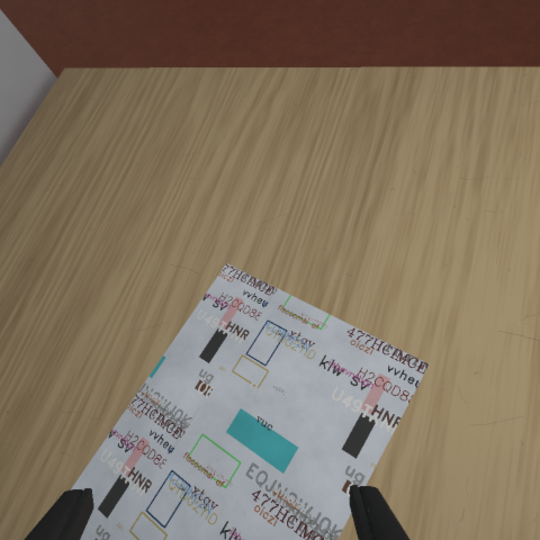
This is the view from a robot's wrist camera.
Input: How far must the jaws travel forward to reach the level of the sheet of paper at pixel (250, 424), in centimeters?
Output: 23.3 cm
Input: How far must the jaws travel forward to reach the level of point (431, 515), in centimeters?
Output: 15.9 cm
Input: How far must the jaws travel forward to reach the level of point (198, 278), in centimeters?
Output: 34.4 cm
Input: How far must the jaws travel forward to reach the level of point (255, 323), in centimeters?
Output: 29.3 cm
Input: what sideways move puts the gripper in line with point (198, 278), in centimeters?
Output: left 4.8 cm
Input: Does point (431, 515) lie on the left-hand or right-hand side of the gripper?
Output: right
